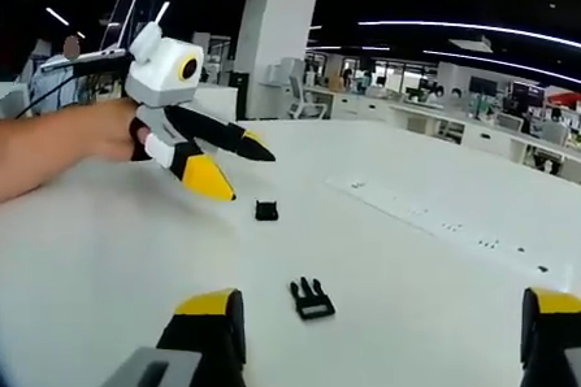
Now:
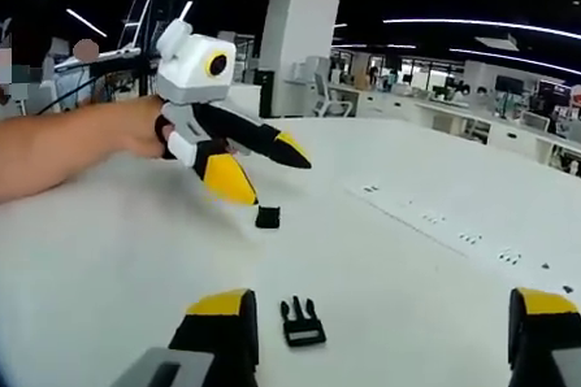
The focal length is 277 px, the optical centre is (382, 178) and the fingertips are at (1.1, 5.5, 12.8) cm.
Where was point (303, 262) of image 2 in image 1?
[296, 253]
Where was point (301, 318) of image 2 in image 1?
[309, 295]
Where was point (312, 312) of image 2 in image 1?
[319, 289]
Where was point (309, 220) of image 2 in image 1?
[302, 213]
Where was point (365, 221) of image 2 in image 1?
[354, 214]
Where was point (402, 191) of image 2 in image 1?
[385, 188]
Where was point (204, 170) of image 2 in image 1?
[183, 171]
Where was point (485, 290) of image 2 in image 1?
[473, 276]
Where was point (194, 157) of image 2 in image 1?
[171, 158]
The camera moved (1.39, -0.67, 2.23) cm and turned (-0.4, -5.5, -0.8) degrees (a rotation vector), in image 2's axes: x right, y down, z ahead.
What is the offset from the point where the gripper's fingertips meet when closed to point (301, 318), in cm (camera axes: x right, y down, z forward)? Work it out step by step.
Same point in image 1: (309, 295)
Lens distortion: too large to triangulate
Depth by eye: about 12.7 cm
Right of the camera: about -4.3 cm
Down from the camera: about 7.4 cm
From the fingertips = (right, down, depth) - fingertips = (-4.3, 7.4, 12.7) - (1.1, 5.5, 12.8) = (-5.4, 1.9, -0.1) cm
Between the fingers? no
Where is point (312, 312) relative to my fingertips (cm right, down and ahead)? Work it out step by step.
Same point in image 1: (319, 289)
Lens distortion: noticeable, but triangulation still works here
Corrected for the turn = (319, 289) rotated by (0.4, 5.5, 0.8) degrees = (345, 284)
Shift in x = 345 - 312 = 33 px
Pixels from centre = 345 - 382 = -37 px
Depth = (focal length * move right - pixels from centre * move ahead) / shift = (277 * 1.39 - (-37) * 2.23) / 33 = (385.03 - (-82.51)) / 33 = 467.54 / 33 = 14.2 cm
Right of the camera: about -4.0 cm
Down from the camera: about 7.7 cm
From the fingertips = (right, down, depth) - fingertips = (-4.0, 7.7, 14.2) - (1.1, 5.5, 12.8) = (-5.1, 2.2, 1.4) cm
Between the fingers? no
